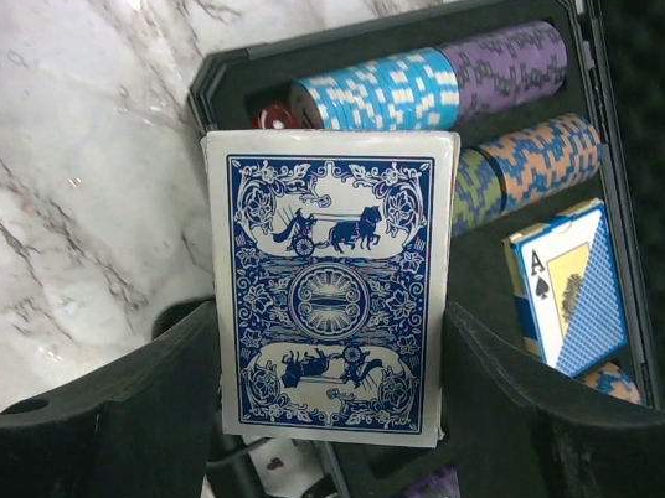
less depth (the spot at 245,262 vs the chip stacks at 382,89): The spot at 245,262.
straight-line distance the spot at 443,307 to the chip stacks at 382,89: 0.112 meters.
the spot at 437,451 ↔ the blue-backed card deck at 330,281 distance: 0.166 meters.
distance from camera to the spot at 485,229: 0.248 meters.
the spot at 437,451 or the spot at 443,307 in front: The spot at 443,307.
